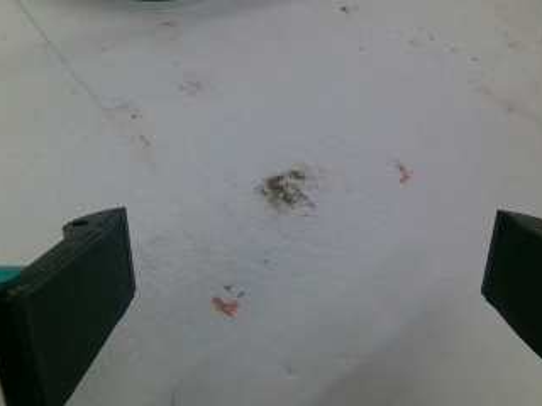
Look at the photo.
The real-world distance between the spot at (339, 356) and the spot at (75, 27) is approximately 20.6 centimeters.
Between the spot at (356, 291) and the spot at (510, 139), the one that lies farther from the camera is the spot at (510, 139).
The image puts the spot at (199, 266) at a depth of 12.7 centimeters.
